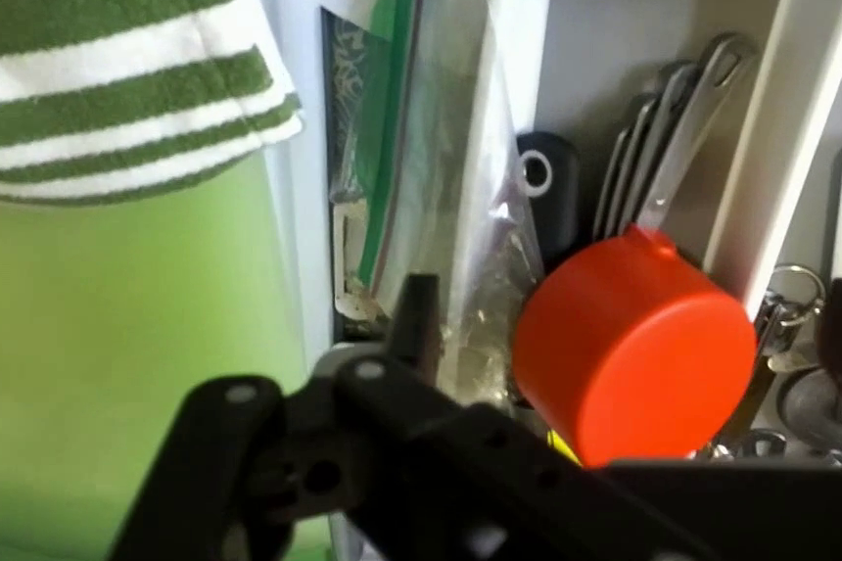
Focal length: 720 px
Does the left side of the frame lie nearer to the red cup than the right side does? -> no
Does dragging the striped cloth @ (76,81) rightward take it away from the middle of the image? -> no
